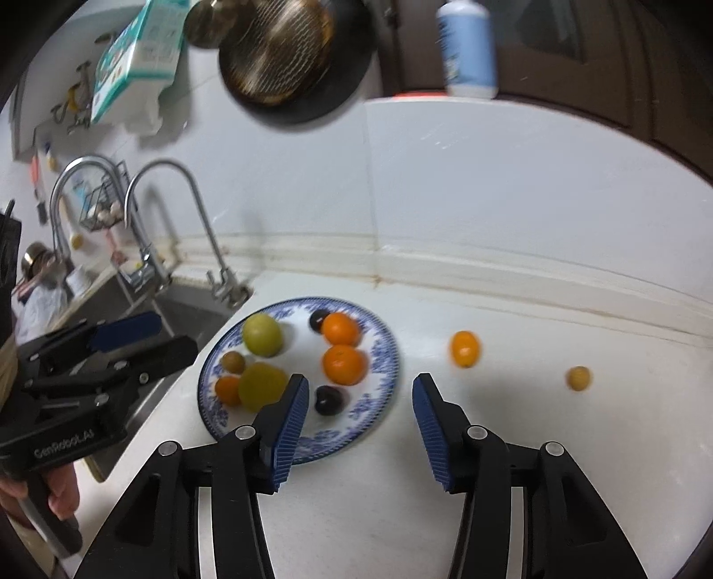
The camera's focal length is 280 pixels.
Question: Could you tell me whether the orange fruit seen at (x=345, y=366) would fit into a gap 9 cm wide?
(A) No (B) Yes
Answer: (B)

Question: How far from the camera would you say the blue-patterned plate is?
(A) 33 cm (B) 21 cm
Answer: (B)

